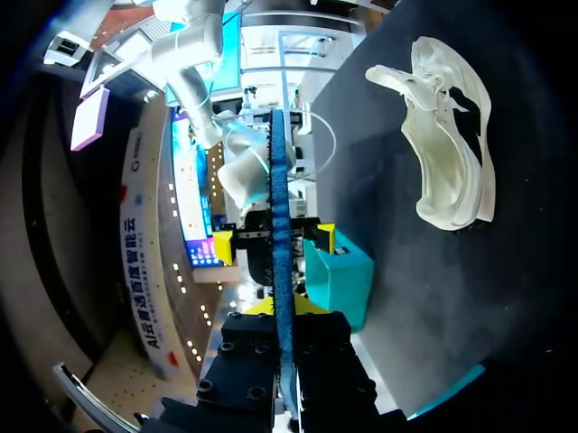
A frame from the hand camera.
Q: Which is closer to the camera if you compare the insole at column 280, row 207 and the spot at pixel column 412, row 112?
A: insole at column 280, row 207
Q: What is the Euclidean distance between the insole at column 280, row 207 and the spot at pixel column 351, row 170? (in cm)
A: 58.6
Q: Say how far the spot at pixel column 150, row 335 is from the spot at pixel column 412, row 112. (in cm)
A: 769.5
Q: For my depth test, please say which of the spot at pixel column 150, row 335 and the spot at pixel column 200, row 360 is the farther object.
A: spot at pixel column 200, row 360
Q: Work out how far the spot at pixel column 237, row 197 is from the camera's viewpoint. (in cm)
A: 40.2
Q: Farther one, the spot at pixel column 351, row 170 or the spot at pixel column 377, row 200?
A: spot at pixel column 351, row 170
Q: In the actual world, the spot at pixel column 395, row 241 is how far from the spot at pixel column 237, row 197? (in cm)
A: 37.2
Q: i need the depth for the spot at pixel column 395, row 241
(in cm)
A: 39.6
